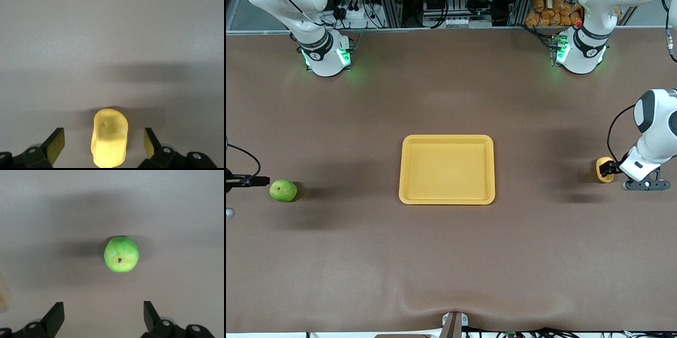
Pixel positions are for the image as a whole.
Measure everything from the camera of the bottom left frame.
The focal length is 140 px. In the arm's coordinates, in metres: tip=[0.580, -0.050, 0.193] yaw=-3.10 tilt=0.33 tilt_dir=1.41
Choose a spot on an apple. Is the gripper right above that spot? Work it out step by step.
Apple: pixel (121, 254)
Going straight down, the gripper lands at: (111, 255)
Gap right in the image: about 0.022 m
Gap up in the image: about 0.004 m
Image right, in the arm's axes = (cos(yaw), sin(yaw)) = (cos(-3.10), sin(-3.10)) = (-0.999, -0.042)
Image up, in the arm's axes = (-sin(yaw), cos(yaw)) = (0.042, -0.999)
Move = gap right * image right + gap up * image up = 0.022 * (-0.999, -0.042) + 0.004 * (0.042, -0.999) = (-0.022, -0.005) m
Target = tip + move = (0.580, -0.050) + (-0.022, -0.005) = (0.558, -0.055) m
Length of the move = sqrt((-0.022)^2 + (-0.005)^2) = 0.023 m
Lined up (within 0.02 m)? 0.023 >= 0.02, so no
